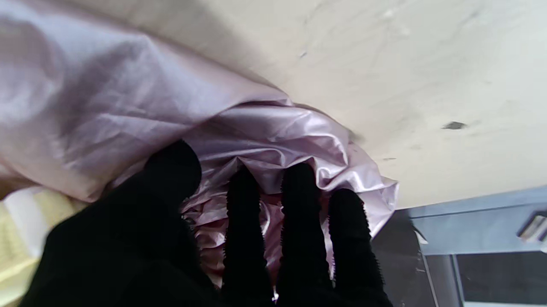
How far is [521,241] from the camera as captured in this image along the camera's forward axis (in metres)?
0.310

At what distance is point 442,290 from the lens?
346mm

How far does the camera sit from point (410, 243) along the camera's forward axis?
0.390 m

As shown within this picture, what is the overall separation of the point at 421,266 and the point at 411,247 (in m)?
0.030

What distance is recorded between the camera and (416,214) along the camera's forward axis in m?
0.394

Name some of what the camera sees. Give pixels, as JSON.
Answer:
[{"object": "rain cover", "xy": [257, 124]}]

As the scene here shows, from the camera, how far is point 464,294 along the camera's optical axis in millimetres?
330

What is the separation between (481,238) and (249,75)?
43.0 centimetres

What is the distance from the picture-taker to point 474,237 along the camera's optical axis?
341 mm

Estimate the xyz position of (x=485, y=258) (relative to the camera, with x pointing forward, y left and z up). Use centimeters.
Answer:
(32.9, -31.7, -14.3)

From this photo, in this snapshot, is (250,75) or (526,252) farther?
(526,252)

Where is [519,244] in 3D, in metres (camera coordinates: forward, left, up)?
(0.311, -0.349, -0.117)

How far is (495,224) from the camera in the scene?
330mm

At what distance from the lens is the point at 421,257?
374 millimetres

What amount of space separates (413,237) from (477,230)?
0.280 feet

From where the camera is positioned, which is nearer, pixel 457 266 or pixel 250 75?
pixel 250 75

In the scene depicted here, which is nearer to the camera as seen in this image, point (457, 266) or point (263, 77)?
point (263, 77)

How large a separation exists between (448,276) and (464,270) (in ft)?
0.076
